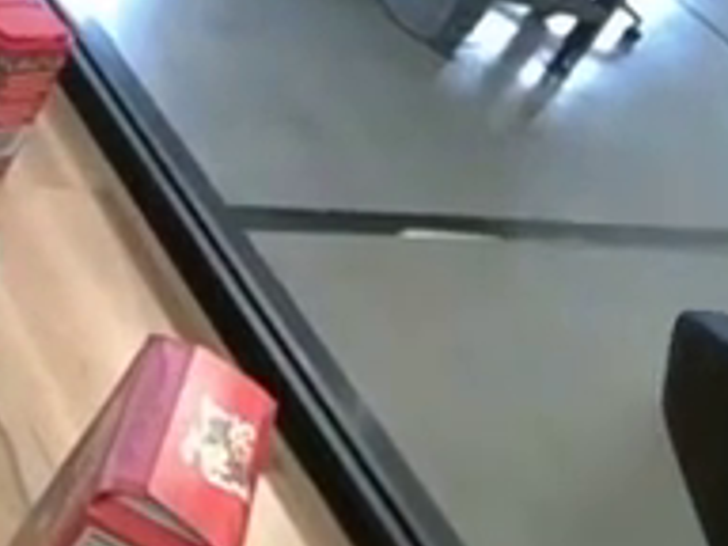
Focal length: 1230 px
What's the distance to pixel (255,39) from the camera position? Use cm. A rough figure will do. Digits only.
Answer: 295
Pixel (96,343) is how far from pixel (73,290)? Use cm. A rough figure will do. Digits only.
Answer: 3
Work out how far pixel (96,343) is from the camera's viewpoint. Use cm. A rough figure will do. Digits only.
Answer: 51
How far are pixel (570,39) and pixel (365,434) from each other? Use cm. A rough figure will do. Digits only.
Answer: 349
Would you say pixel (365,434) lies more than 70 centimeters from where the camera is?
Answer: no
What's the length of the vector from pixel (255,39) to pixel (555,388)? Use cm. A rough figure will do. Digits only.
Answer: 110
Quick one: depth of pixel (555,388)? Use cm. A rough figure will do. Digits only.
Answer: 249
